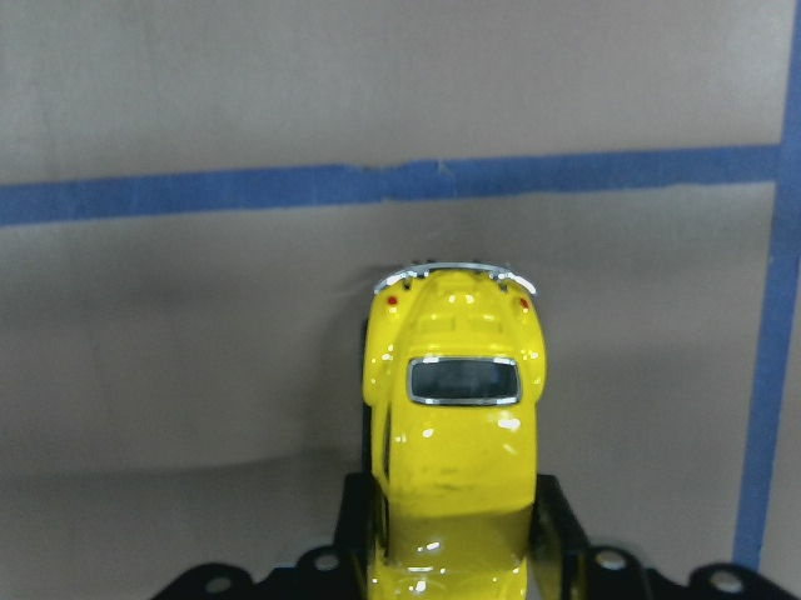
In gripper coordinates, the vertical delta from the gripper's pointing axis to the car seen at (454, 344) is 2.0 in up.
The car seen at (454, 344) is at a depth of 5.4 in.
